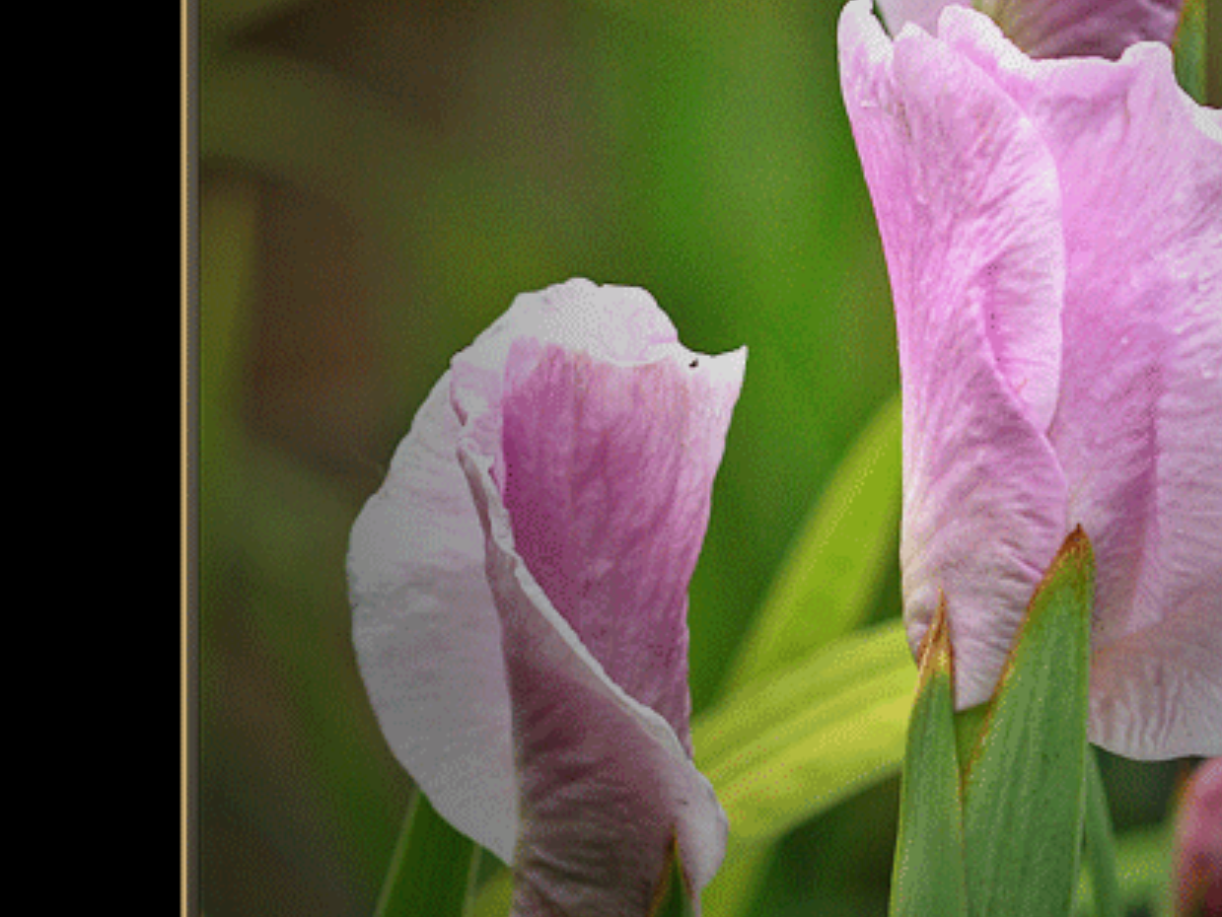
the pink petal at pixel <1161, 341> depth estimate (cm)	30.5
